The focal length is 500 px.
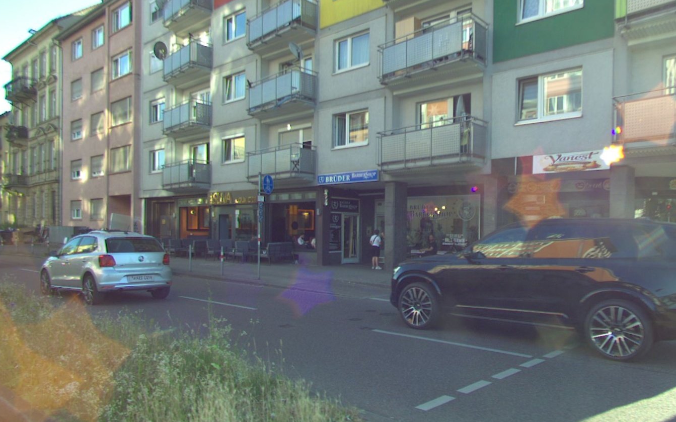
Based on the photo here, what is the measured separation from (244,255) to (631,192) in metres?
14.5

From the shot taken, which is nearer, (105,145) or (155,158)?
(155,158)

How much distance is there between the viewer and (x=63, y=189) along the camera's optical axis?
39.4 m

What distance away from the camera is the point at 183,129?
25245 millimetres

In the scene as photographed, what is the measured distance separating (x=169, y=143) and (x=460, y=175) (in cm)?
1830

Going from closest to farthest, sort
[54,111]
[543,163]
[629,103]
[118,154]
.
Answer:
[629,103] < [543,163] < [118,154] < [54,111]

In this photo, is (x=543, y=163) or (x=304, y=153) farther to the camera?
(x=304, y=153)

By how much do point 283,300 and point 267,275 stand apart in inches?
214

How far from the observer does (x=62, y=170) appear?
39.6 m

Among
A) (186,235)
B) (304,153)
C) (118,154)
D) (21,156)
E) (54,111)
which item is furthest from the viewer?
(21,156)

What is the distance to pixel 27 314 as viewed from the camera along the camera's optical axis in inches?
315

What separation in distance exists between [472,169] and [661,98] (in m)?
5.30

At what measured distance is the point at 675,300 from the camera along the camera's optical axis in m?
5.76

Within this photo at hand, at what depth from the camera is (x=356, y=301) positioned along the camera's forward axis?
11.3 metres

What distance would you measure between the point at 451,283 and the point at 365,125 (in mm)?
11596

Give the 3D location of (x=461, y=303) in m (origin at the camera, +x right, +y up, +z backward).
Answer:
(1.89, -1.37, -7.52)

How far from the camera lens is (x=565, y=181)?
16.1 metres

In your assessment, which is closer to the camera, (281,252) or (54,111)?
(281,252)

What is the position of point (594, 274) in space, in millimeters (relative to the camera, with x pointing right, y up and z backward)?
(3226, -780, -6132)

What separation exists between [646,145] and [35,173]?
1874 inches

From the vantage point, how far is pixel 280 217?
2624cm

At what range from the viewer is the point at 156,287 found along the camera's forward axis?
10.2 metres

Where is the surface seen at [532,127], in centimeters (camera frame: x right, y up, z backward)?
(541, 227, -1379)
